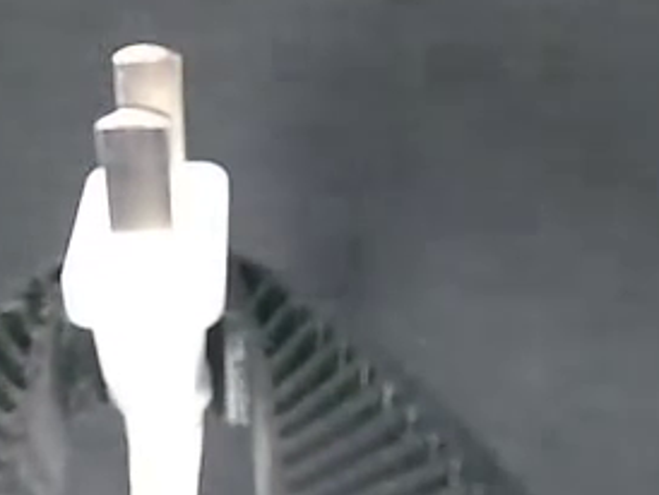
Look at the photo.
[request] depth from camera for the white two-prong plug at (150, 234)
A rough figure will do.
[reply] 0.11 m
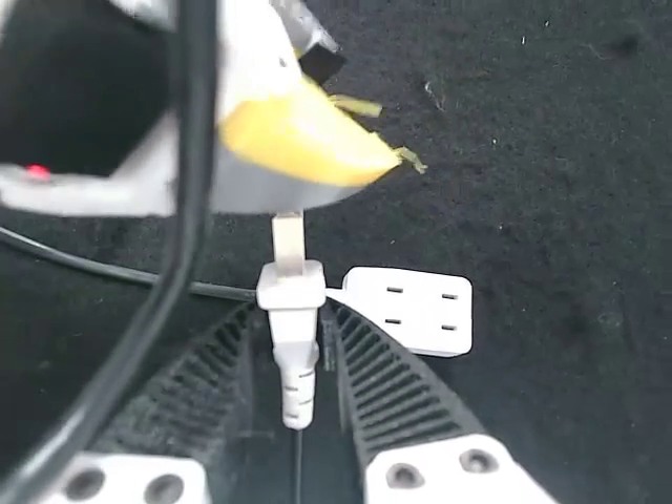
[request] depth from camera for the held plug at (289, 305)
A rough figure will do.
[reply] 0.11 m
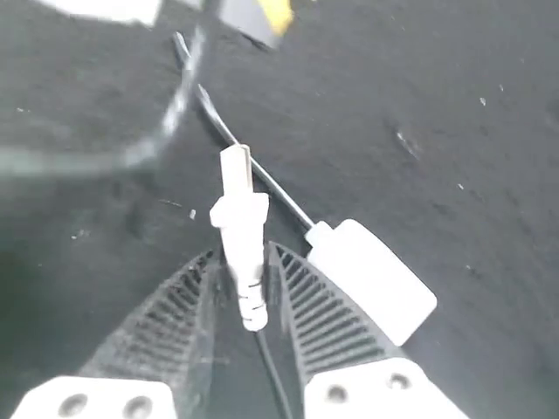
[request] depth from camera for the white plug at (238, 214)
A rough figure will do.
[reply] 0.12 m
